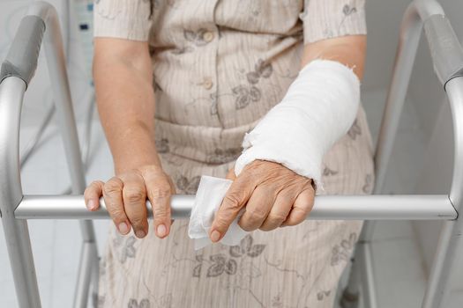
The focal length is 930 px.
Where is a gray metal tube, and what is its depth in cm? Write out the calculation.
Pixel: (318, 209)
Edges: (18, 209), (456, 212)
Size in the image = √((456 − 18)² + (212 − 209)²) = 438 px
Actual size ≈ 44.0 cm
Depth = focal length × actual size / size in the image = 930 × 44.0 / 438 = 93.4 cm
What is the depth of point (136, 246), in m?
1.19
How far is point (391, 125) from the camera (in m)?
1.26
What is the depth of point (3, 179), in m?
0.93
